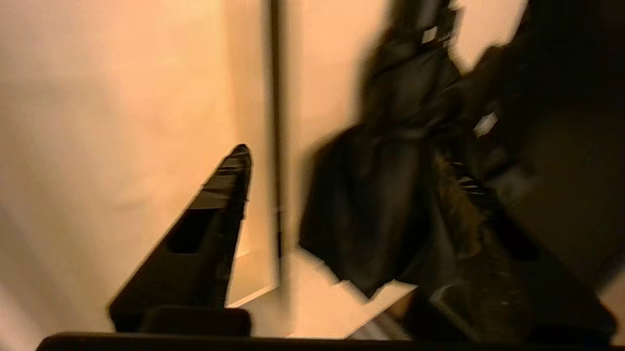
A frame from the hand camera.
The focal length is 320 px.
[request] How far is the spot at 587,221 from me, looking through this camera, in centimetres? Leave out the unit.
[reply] 44.1
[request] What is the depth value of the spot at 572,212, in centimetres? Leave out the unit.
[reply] 45.0
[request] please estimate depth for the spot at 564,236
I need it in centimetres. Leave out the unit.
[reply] 47.1
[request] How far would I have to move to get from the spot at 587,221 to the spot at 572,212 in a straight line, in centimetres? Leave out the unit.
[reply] 2.0
